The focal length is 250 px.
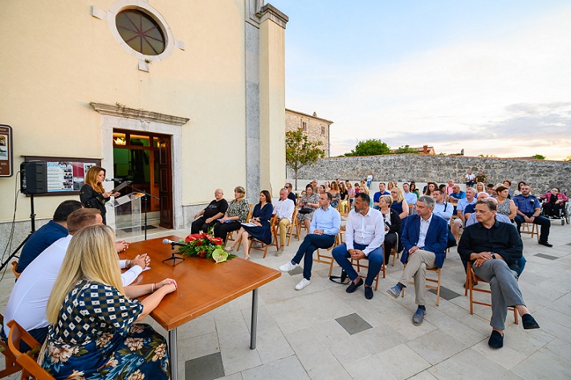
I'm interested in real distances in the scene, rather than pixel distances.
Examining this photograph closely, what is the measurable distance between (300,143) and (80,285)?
1832 cm

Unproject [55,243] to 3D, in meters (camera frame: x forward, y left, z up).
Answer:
(1.65, 1.53, -0.36)

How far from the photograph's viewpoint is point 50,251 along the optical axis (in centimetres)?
161

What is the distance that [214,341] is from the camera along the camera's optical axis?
2385 millimetres

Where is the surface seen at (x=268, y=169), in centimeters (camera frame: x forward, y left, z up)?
(796, 54, 67)

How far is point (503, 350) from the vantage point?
7.30 feet

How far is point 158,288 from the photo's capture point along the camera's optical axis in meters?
1.79

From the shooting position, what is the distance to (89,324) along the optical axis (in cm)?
127

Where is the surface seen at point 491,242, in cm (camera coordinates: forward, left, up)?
(284, -235, -60)

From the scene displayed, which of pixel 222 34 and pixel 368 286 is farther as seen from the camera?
pixel 222 34

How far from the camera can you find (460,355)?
2.17m

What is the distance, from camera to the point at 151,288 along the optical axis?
1.78 meters

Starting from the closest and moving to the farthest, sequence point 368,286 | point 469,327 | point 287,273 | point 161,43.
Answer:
1. point 469,327
2. point 368,286
3. point 287,273
4. point 161,43

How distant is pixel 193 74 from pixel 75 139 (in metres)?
3.19

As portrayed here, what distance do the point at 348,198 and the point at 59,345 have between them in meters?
9.19

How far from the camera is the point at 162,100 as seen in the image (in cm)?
612

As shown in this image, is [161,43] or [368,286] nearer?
[368,286]

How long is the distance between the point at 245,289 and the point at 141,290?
0.72 m

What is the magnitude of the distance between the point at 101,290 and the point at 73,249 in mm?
281

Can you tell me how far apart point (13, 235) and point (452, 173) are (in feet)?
62.1

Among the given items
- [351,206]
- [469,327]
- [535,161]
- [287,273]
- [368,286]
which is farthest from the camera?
[535,161]

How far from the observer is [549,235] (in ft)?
20.4

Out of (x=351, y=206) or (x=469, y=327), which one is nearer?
(x=469, y=327)
